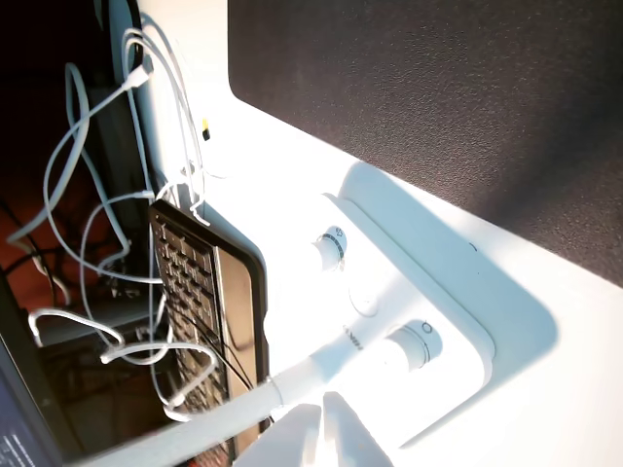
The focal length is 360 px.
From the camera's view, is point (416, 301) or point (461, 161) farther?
point (416, 301)

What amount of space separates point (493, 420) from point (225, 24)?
20.7cm

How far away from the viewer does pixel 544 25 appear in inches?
2.96

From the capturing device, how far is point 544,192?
8.4 cm

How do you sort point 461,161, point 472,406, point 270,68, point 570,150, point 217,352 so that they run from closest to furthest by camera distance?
1. point 570,150
2. point 461,161
3. point 472,406
4. point 270,68
5. point 217,352

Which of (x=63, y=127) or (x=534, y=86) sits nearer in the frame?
(x=534, y=86)

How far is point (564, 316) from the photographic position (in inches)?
3.63

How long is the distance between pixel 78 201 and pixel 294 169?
0.331 meters

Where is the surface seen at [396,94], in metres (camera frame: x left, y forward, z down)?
(-0.029, 0.110, -0.048)

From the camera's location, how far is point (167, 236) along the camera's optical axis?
0.309m

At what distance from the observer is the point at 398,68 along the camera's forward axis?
107 millimetres

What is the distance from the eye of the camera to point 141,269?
461 mm

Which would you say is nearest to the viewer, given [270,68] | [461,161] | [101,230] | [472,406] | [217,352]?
[461,161]

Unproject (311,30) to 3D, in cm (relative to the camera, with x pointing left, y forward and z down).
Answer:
(-0.4, 13.4, -8.2)

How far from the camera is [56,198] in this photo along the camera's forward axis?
1.260 feet

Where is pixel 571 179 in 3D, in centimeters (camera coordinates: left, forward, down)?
(-5.8, 7.9, -1.6)

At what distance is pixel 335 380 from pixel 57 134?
36.3cm

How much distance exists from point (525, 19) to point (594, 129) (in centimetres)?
2.7

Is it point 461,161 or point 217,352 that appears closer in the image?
point 461,161

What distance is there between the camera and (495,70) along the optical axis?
0.280ft

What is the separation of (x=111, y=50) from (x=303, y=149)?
0.976 ft

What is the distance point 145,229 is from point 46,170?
0.108 m

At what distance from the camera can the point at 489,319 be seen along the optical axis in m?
0.110
